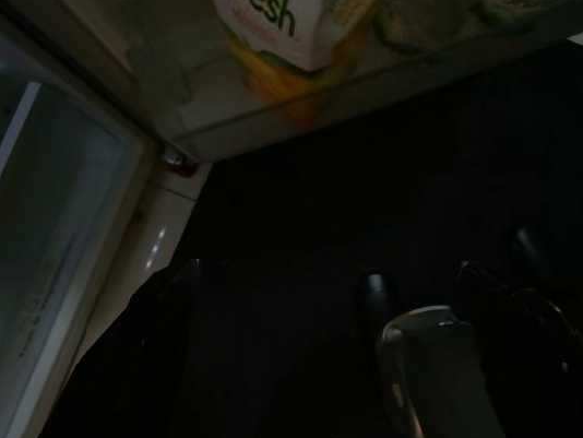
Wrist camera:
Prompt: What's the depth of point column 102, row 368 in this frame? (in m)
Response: 0.071

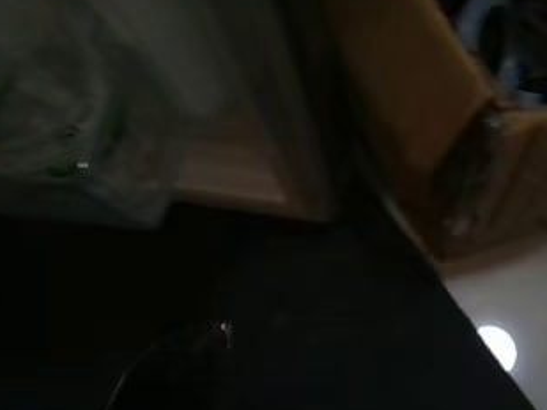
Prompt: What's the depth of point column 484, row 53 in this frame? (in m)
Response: 0.383

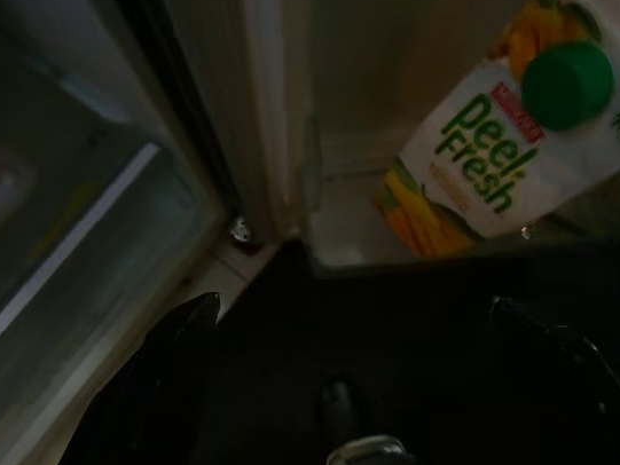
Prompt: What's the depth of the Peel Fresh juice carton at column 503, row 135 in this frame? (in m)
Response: 0.176

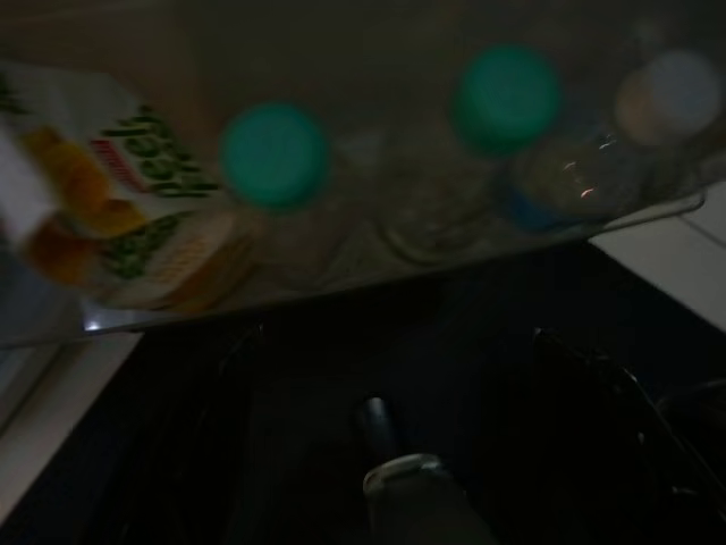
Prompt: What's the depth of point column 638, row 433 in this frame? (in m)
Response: 0.073

